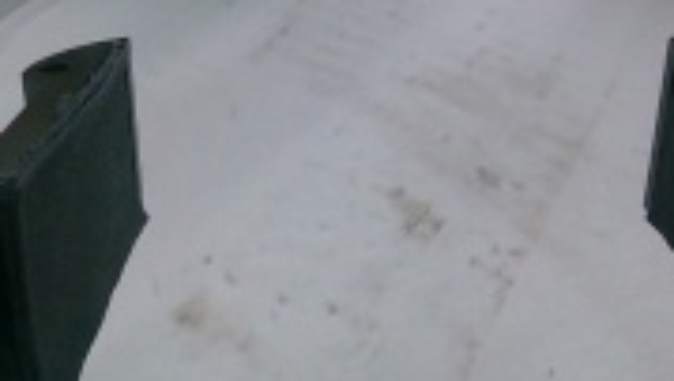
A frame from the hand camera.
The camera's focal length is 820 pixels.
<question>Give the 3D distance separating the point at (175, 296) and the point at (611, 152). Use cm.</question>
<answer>15.6 cm.</answer>
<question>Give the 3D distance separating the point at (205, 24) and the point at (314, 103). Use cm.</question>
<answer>6.0 cm.</answer>
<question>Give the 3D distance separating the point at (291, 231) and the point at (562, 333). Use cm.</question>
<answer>8.2 cm.</answer>
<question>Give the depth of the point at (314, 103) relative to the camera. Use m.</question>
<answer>0.289 m.</answer>
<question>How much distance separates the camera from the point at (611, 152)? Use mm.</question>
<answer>285 mm.</answer>
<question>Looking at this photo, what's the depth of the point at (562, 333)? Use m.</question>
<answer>0.234 m.</answer>
